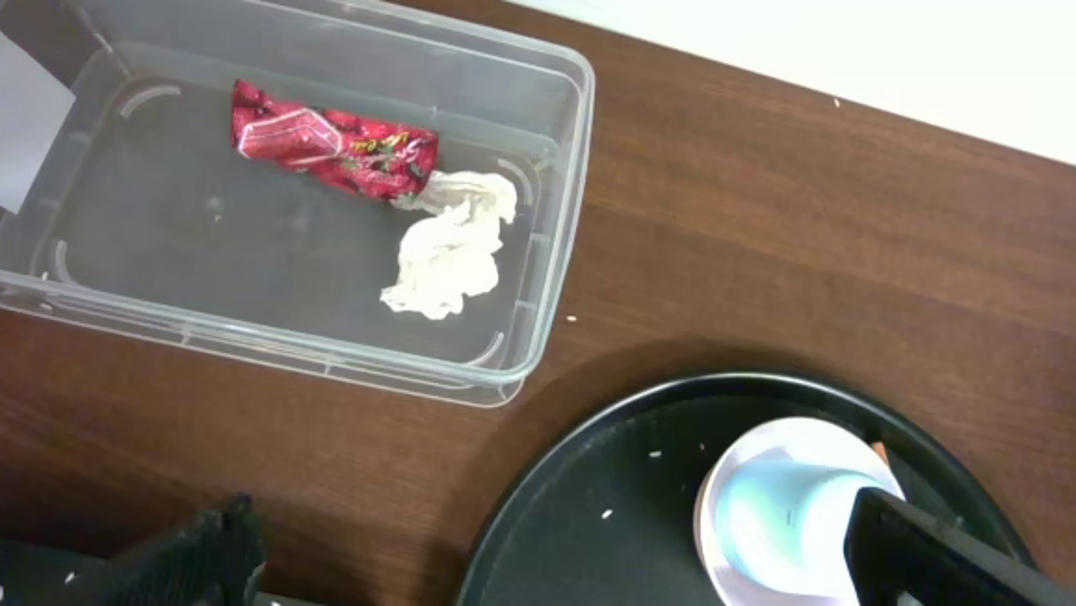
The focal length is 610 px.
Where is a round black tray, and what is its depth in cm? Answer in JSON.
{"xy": [584, 571], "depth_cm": 34.7}
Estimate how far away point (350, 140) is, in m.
0.382
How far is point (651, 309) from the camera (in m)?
0.404
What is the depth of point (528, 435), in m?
0.369
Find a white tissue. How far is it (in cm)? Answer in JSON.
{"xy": [469, 197], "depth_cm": 37.2}
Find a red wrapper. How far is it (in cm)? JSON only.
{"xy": [368, 157], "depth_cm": 38.0}
